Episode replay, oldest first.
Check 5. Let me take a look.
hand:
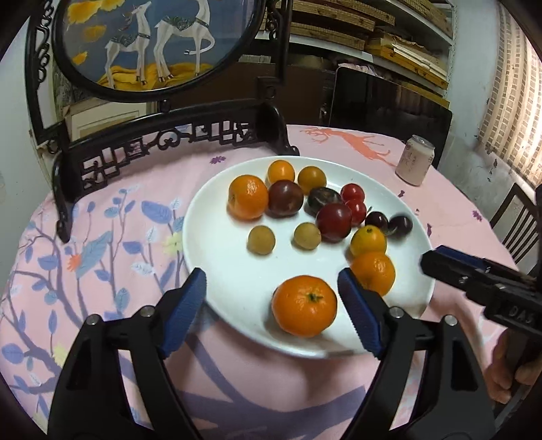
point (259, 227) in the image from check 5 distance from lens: 18.4 cm
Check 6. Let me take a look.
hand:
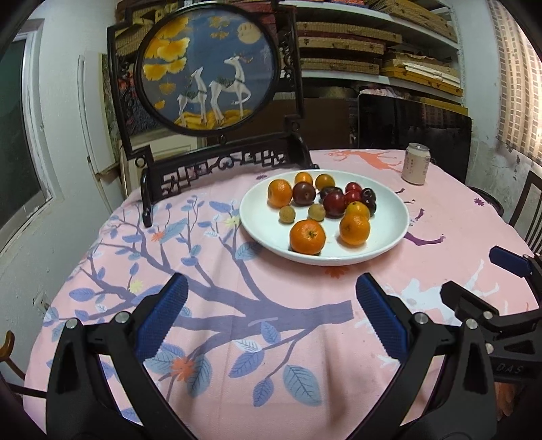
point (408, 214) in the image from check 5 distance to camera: 22.0 cm
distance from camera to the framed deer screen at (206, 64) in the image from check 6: 31.6 cm
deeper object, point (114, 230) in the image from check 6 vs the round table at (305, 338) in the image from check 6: point (114, 230) in the image from check 6
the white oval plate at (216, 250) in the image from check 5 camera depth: 18.1 cm
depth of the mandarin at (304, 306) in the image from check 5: 10.7 cm
